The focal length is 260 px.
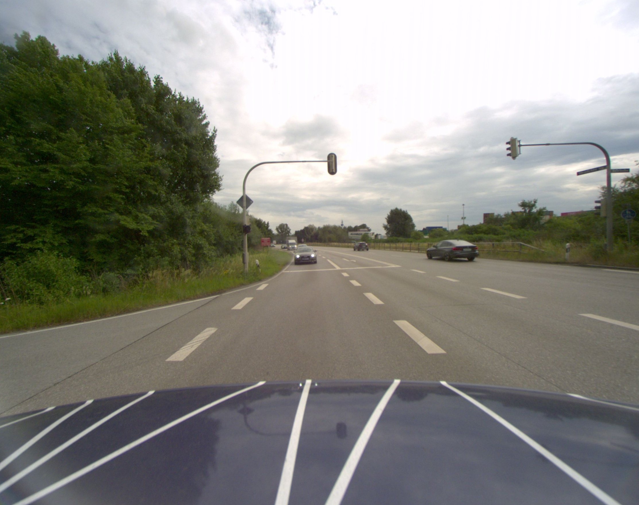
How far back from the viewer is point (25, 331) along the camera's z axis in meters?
5.38

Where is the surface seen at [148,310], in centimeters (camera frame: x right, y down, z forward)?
(-478, 162, 714)

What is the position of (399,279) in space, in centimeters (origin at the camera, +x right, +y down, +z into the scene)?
(344, 114, 1146)

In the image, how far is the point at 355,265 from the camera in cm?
1823

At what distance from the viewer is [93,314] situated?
619 centimetres

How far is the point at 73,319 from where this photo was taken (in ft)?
19.4

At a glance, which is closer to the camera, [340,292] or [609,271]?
[340,292]

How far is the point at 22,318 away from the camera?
5.53 meters

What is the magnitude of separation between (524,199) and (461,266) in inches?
1668

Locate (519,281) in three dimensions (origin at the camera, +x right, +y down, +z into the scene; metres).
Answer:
(7.27, 1.06, 9.88)

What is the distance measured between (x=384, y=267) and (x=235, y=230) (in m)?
21.0

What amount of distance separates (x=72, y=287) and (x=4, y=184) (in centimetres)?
372

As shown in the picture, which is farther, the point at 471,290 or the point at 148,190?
the point at 148,190

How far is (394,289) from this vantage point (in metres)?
9.11

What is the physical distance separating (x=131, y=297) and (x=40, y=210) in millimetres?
4797

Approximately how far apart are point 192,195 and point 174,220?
2.85 meters

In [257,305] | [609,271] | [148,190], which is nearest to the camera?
[257,305]

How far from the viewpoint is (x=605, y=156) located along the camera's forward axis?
498 inches

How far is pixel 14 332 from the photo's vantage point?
5309 millimetres

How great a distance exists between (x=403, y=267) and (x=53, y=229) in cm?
1606

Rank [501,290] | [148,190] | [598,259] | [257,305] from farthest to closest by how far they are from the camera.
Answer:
[598,259] > [148,190] > [501,290] > [257,305]

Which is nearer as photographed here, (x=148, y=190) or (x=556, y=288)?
(x=556, y=288)

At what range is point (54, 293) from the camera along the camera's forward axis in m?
7.08
